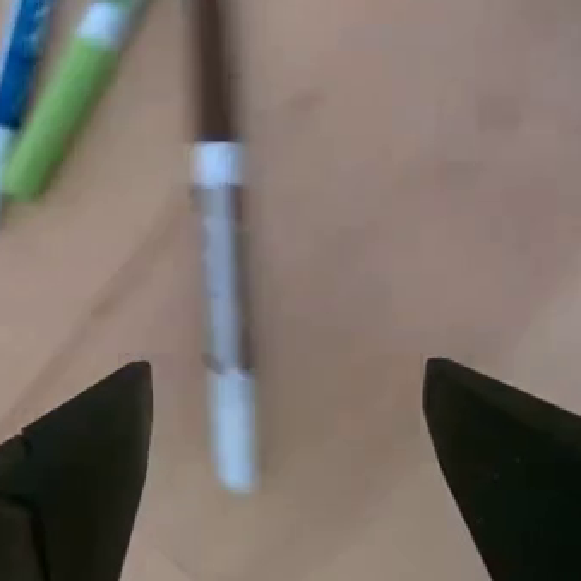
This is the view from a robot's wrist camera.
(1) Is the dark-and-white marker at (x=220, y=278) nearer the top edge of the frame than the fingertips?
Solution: yep
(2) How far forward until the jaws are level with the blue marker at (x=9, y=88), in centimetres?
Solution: 6.0 cm
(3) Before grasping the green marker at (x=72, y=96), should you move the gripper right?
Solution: nope
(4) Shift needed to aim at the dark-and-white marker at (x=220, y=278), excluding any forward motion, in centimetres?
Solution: left 1.4 cm, then up 0.6 cm
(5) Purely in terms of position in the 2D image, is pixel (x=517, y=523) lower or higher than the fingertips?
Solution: lower
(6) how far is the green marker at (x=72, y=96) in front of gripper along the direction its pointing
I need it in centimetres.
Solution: 6.0 cm
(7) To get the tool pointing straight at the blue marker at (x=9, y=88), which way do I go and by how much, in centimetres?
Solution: left 7.0 cm, then up 5.4 cm
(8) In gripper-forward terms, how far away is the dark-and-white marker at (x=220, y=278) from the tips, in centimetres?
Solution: 4.3 cm
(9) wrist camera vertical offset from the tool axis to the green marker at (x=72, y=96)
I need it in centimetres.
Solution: up 5.2 cm
